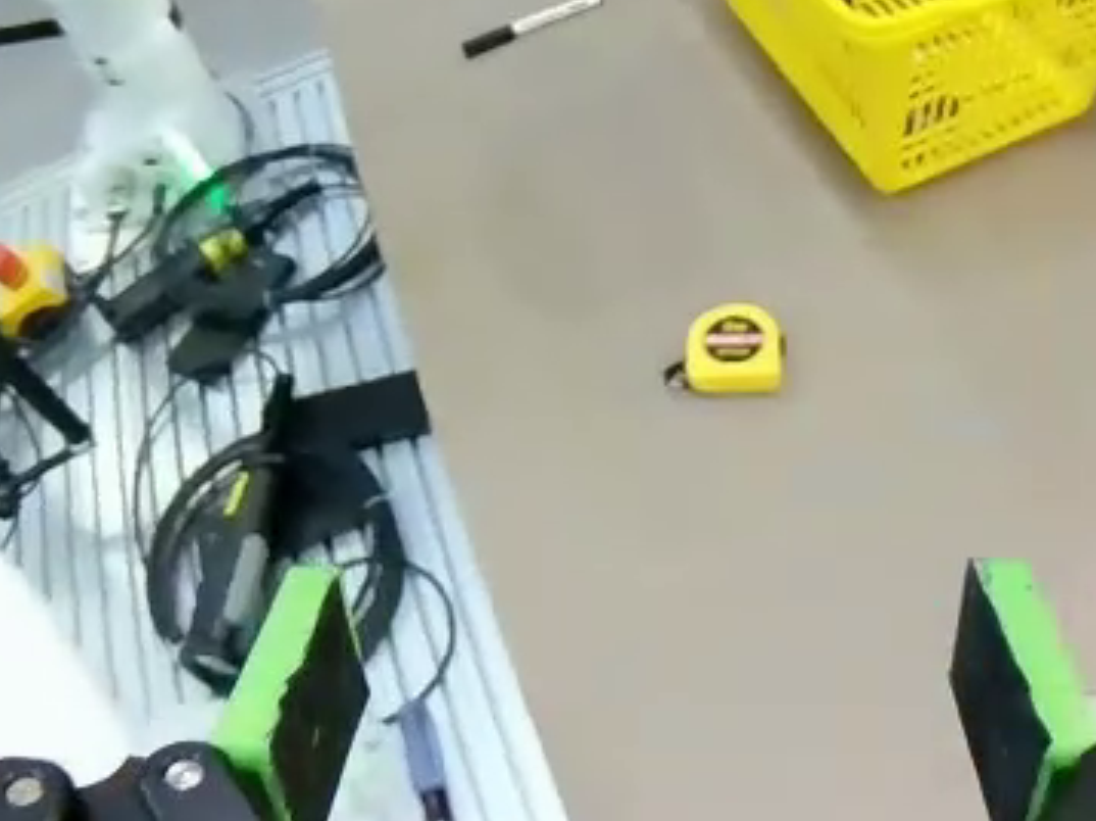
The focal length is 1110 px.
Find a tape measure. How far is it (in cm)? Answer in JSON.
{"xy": [730, 353], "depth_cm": 70.3}
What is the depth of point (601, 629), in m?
0.62
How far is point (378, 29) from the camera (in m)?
1.03
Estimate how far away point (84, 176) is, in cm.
109.0
